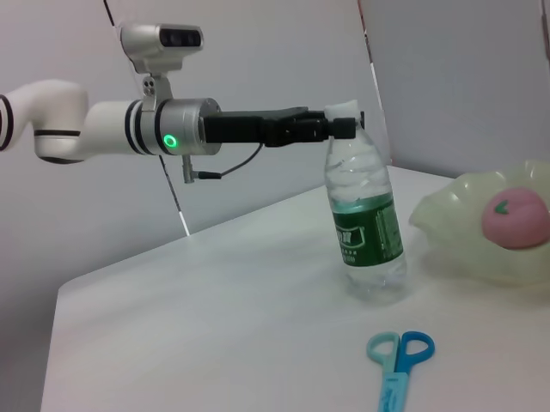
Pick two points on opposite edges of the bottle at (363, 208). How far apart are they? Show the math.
True span ≈ 19.2 cm
Edges: (340, 104), (383, 298)
Span in the image = sqrt((383 - 340)^2 + (298 - 104)^2) = 199 px
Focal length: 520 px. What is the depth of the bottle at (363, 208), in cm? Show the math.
Distance = focal length * true span / span in the image = 520 * 19.2 / 199 = 50.2 cm
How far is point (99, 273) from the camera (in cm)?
82.7
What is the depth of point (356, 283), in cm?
52.2
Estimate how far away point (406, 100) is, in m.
0.87
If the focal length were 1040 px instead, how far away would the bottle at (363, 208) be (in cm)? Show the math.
Distance = focal length * true span / span in the image = 1040 * 19.2 / 199 = 100.3 cm
